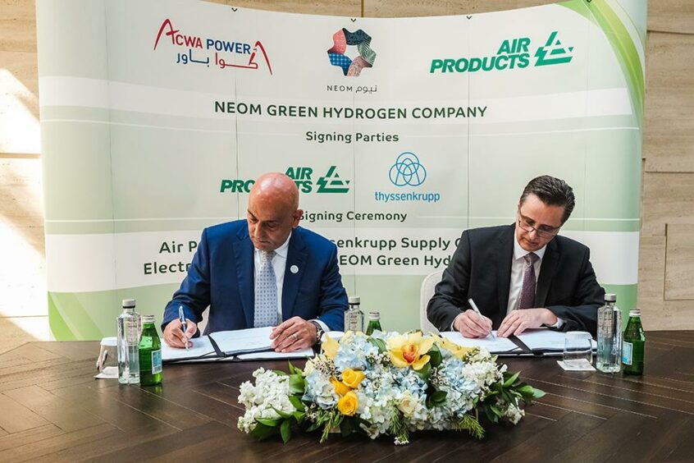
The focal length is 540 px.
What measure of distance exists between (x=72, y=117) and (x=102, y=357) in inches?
65.3

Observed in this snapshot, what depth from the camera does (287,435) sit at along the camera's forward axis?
49.6 inches

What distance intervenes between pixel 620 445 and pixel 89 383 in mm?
1509

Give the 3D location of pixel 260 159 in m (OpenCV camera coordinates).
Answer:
(-0.54, -0.45, 3.40)

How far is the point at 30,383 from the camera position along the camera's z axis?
67.4 inches

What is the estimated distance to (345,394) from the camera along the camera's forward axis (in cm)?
125

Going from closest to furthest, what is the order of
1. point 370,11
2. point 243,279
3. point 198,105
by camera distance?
point 243,279 < point 198,105 < point 370,11

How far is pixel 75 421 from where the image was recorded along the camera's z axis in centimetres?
140

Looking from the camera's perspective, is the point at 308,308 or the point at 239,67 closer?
the point at 308,308

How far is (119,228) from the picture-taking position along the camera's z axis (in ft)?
10.1

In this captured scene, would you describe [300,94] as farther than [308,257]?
Yes

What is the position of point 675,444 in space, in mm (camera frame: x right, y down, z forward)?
(762, 494, 1261)

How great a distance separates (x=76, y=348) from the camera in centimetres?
215

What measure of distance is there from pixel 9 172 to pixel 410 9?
10.2 ft

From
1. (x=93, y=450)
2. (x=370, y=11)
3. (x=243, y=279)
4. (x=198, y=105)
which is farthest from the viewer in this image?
(x=370, y=11)

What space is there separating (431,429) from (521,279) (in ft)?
5.37

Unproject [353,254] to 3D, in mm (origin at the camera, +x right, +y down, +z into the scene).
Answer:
(40, 153, 3559)

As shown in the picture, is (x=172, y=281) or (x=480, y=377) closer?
(x=480, y=377)

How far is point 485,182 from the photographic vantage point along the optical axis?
348 centimetres

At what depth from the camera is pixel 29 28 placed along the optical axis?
382cm

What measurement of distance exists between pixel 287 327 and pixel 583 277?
1.55 m

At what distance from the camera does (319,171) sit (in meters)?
3.49

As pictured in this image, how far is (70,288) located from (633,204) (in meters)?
3.30
